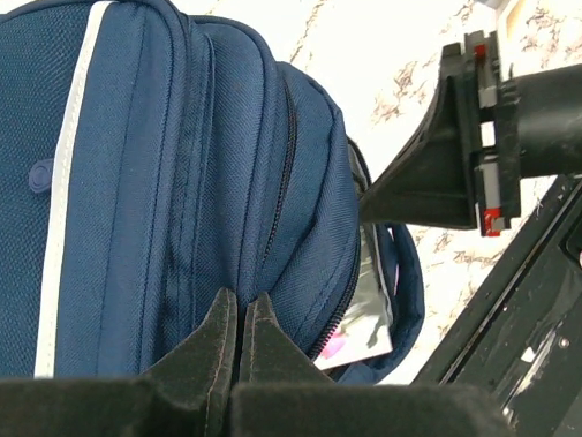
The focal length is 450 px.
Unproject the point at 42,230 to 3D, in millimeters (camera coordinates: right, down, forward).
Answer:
(-92, 4, 161)

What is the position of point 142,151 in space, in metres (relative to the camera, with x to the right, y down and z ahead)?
(-0.051, -0.023, 0.154)

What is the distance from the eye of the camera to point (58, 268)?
15.5 cm

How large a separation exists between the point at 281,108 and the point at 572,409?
509 mm

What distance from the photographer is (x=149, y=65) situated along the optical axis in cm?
16.2

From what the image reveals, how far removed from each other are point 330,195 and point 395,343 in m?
0.215

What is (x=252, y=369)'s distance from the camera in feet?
0.264

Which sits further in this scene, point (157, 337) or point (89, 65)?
point (89, 65)

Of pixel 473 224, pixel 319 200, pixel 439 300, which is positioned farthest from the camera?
pixel 439 300

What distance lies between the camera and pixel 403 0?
0.518m

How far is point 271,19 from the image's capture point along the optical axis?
1.565ft

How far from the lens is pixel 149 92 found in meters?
0.158

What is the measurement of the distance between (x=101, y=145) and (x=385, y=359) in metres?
0.259

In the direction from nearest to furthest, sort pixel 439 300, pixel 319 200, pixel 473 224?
pixel 319 200
pixel 473 224
pixel 439 300

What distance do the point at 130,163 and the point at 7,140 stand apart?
0.061 metres

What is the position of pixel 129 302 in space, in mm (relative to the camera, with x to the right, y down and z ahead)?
(-52, 27, 142)

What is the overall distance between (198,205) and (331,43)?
38.9cm

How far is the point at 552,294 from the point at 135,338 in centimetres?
49.8

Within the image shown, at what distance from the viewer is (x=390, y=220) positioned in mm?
308

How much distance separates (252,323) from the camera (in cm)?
10.9

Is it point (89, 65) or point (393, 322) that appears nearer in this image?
point (89, 65)

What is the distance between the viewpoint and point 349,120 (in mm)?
480

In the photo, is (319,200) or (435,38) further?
(435,38)
